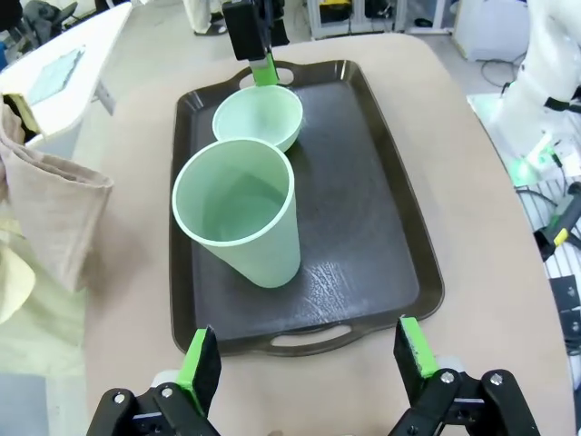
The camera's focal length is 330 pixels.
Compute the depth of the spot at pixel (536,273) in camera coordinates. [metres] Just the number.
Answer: 0.32
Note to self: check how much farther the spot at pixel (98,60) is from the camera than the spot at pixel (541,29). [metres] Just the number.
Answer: 0.32
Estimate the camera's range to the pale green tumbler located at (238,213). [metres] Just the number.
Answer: 0.31
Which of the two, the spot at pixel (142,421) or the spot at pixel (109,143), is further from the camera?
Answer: spot at pixel (109,143)
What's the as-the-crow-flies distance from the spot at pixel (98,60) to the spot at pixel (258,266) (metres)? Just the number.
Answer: 0.76
